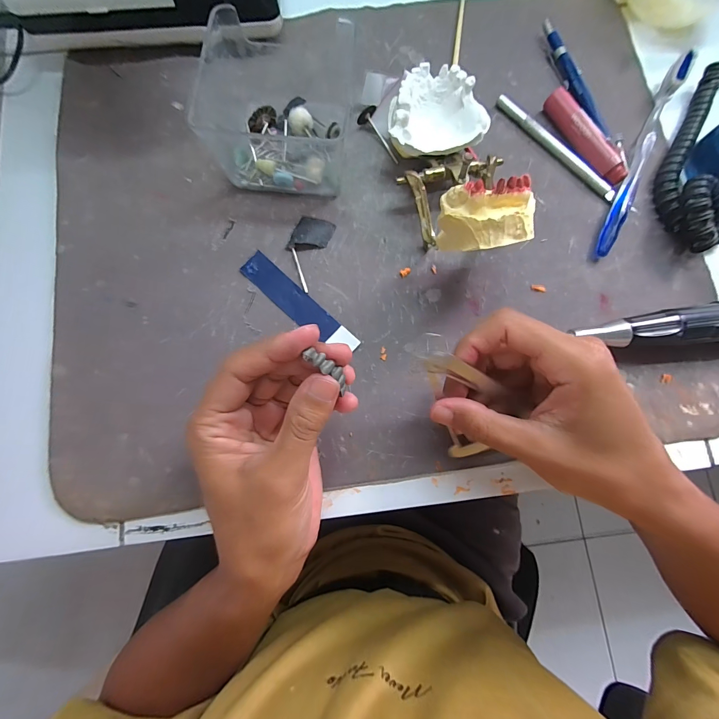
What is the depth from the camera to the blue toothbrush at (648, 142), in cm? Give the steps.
Edge pixels: (686, 51), (596, 262)
Actual size across the line of sight ≈ 17.7 cm
Size in the image = √((686 - 596)² + (262 - 51)²) = 229 px
Focal length ≈ 340 px
Depth = focal length · actual size / size in the image = 340 · 17.7 / 229 = 26.3 cm
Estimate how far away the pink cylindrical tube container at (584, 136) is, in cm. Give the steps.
Edge pixels: (548, 96), (622, 181)
Actual size across the line of sight ≈ 8.8 cm
Size in the image = √((622 - 548)² + (181 - 96)²) = 113 px
Depth = focal length · actual size / size in the image = 340 · 8.8 / 113 = 26.5 cm
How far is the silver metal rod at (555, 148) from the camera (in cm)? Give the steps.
Edge pixels: (497, 97), (613, 198)
Actual size across the line of sight ≈ 12.2 cm
Size in the image = √((613 - 497)² + (198 - 97)²) = 154 px
Depth = focal length · actual size / size in the image = 340 · 12.2 / 154 = 26.9 cm
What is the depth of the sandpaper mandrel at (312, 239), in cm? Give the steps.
Edge pixels: (332, 223), (303, 290)
Actual size across the line of sight ≈ 5.5 cm
Size in the image = √((332 - 303)² + (290 - 223)²) = 73 px
Depth = focal length · actual size / size in the image = 340 · 5.5 / 73 = 25.6 cm
